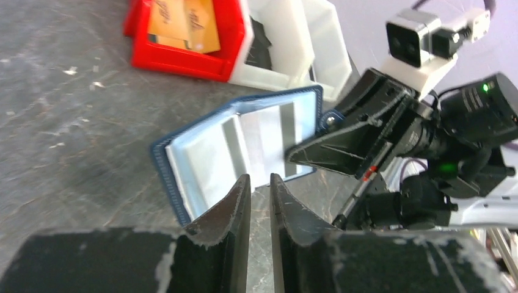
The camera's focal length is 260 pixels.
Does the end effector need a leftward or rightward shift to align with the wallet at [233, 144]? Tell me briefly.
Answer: From what I can see, left.
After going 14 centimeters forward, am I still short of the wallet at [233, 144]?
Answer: nope
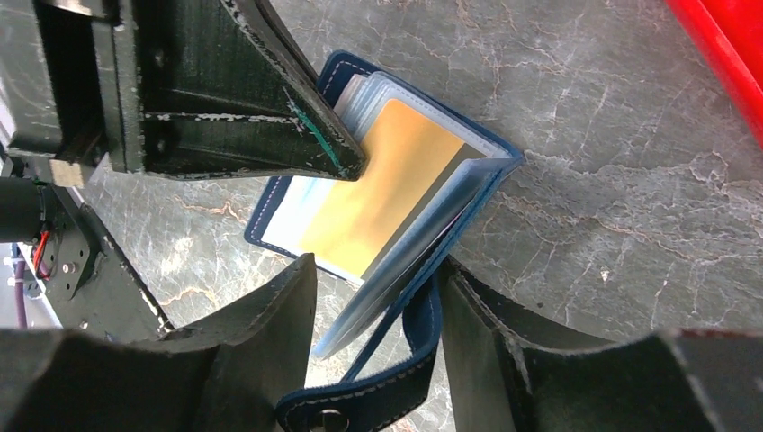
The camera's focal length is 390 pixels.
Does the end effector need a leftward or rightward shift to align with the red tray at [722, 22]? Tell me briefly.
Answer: From what I can see, right.
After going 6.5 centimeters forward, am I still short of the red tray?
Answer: nope
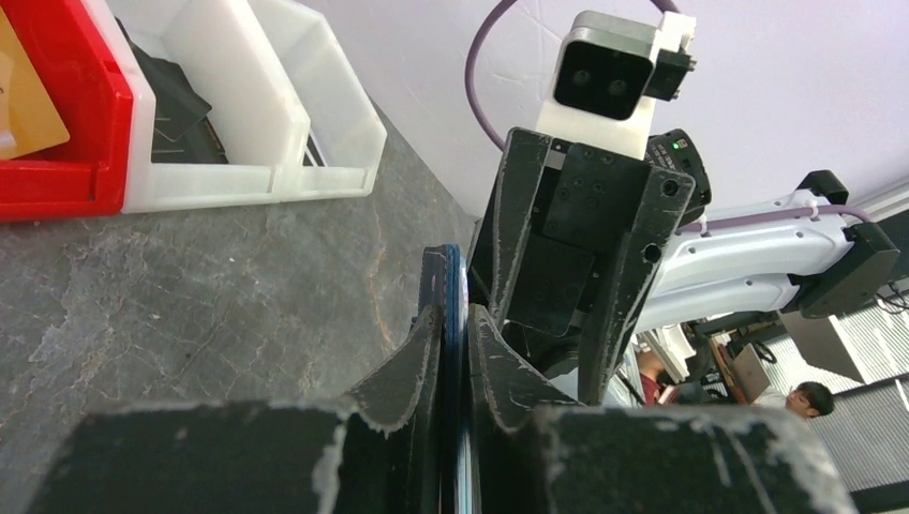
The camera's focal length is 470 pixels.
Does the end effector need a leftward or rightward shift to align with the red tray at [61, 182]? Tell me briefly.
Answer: From what I can see, left.
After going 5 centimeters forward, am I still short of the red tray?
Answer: yep
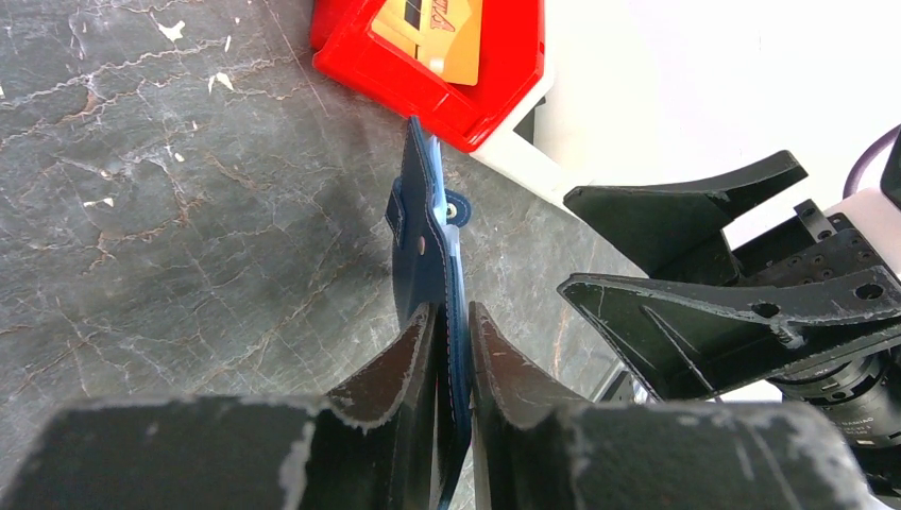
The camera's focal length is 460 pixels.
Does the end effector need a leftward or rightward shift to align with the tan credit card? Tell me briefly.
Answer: From what I can see, left.
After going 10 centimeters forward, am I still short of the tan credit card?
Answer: yep
